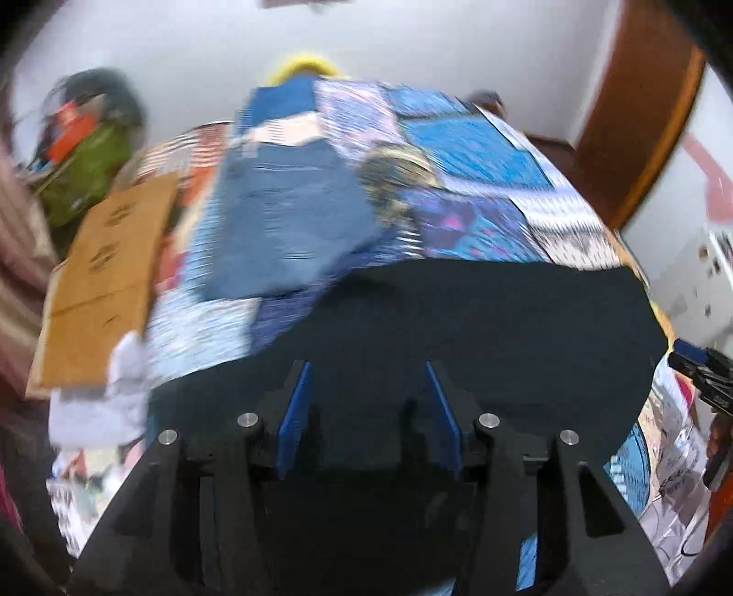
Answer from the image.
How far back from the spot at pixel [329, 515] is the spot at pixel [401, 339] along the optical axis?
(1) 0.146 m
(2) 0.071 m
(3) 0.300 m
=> (2)
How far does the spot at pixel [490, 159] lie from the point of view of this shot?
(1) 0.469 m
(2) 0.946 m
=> (1)
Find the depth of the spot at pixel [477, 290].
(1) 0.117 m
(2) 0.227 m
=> (2)
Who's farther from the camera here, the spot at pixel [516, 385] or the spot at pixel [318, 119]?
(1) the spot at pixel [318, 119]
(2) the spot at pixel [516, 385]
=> (1)
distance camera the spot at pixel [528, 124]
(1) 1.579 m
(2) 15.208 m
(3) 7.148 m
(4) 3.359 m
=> (1)
